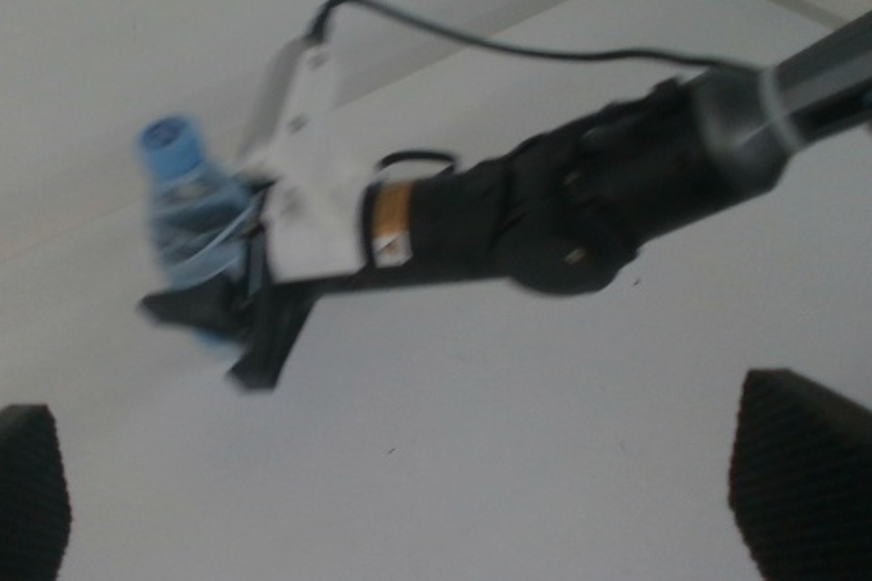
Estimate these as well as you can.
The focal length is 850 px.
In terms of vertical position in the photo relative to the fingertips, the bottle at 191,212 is further up.
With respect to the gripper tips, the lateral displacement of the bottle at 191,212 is 94 mm left.
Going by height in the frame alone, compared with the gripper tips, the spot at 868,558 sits lower.
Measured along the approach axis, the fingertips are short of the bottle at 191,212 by 329 mm.
